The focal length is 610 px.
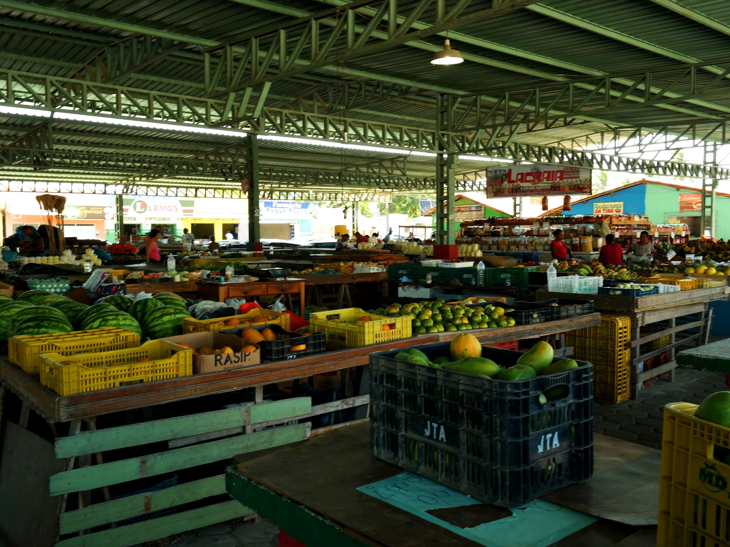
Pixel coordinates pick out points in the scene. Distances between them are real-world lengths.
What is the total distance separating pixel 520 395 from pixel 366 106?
13.9m

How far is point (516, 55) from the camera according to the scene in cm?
1058

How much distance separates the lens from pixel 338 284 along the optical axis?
11902mm

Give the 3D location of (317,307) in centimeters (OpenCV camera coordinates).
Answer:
(-79, 56, 1022)

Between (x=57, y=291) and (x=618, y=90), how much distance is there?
12.7m

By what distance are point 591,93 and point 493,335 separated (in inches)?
366

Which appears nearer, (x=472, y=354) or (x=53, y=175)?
(x=472, y=354)

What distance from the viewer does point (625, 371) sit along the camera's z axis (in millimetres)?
6132

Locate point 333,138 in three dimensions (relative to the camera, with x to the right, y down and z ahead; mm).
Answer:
(-722, -3104, 14067)

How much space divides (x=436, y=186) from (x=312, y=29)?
8360mm

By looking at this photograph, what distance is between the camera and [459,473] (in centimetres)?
187

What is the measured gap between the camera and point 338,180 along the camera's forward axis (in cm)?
2668

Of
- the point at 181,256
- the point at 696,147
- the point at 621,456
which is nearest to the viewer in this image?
the point at 621,456

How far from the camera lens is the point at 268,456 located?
2280mm

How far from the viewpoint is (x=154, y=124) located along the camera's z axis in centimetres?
1171

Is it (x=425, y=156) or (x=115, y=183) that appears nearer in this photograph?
(x=425, y=156)

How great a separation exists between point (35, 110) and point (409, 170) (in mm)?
18677

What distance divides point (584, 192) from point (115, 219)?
24.0 m

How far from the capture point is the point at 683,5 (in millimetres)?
8356

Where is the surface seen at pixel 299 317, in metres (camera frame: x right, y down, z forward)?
(-0.52, 0.35, 4.89)

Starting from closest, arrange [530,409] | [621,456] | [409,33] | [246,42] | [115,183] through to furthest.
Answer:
1. [530,409]
2. [621,456]
3. [409,33]
4. [246,42]
5. [115,183]

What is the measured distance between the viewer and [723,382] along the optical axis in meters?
6.98

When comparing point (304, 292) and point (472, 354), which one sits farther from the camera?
point (304, 292)
